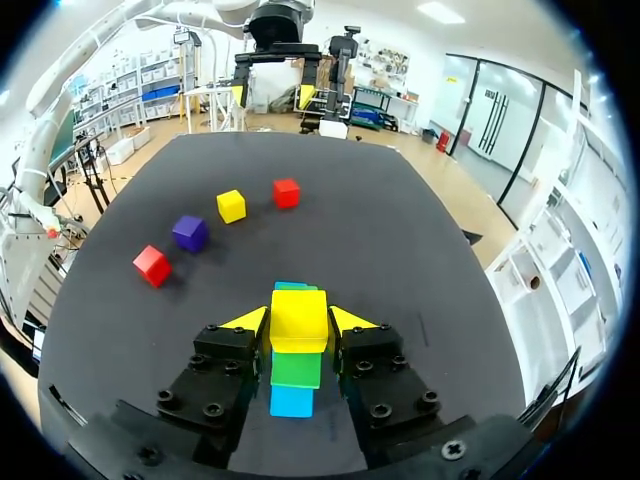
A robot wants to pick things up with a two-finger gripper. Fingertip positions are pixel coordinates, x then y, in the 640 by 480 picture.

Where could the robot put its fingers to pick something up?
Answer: [[269, 200], [300, 194]]

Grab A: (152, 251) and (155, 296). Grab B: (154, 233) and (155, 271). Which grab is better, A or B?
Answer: A

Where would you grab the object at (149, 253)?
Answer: [[136, 295], [173, 248]]

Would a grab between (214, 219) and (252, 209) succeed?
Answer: Yes

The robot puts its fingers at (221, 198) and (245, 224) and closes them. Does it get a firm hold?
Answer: Yes

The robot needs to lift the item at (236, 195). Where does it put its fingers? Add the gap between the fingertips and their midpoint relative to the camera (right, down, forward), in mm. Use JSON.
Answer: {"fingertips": [[214, 218], [248, 204]], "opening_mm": 53, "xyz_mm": [-103, -30, 281]}

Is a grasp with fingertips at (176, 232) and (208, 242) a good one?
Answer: Yes

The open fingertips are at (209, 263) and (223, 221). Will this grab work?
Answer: No

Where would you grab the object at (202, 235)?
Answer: [[174, 260], [211, 218]]

